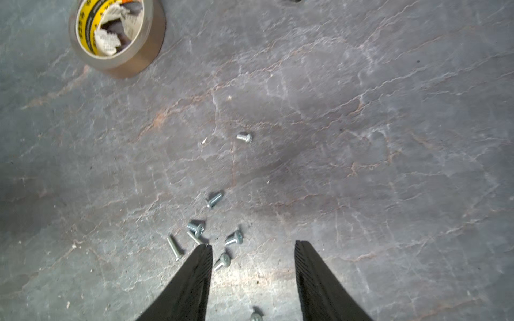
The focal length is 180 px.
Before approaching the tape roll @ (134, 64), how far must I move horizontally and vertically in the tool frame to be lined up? 12.6 cm to the left / 8.3 cm up.
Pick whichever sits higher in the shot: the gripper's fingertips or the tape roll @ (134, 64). The tape roll @ (134, 64).
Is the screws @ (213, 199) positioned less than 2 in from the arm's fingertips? No.
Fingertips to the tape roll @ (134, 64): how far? ~20.8 cm.
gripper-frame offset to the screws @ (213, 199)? 3.8 cm to the left / 2.2 cm down / 7.0 cm forward.
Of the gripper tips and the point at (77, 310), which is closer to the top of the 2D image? The gripper tips.
